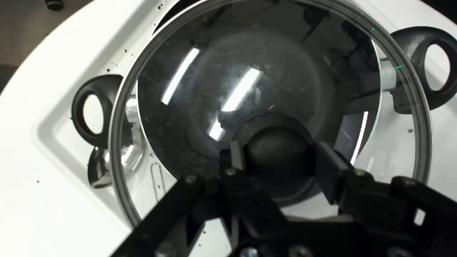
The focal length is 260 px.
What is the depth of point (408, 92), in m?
0.21
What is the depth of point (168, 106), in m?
0.24
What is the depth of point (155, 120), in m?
0.24
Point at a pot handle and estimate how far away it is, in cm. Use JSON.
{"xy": [100, 86], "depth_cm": 28.4}
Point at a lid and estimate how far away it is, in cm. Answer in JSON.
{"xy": [286, 70], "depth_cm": 24.0}
